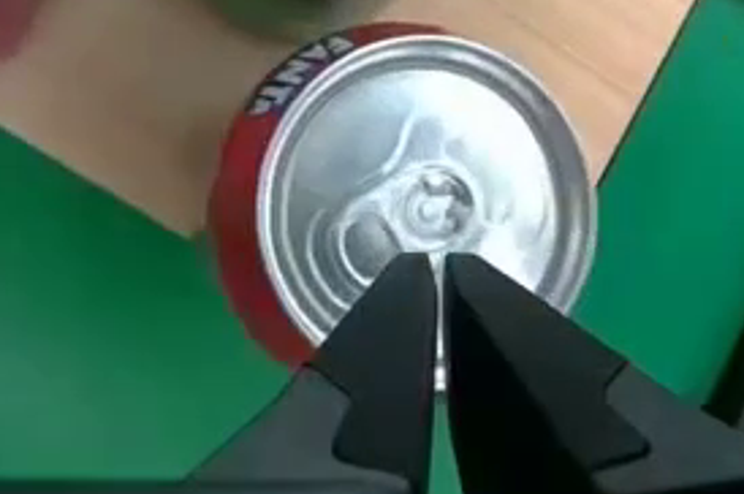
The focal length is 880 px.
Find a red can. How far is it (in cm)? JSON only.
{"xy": [424, 196], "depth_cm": 13.1}
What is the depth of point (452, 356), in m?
0.09
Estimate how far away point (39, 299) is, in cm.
27.8
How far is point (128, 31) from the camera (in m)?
0.24
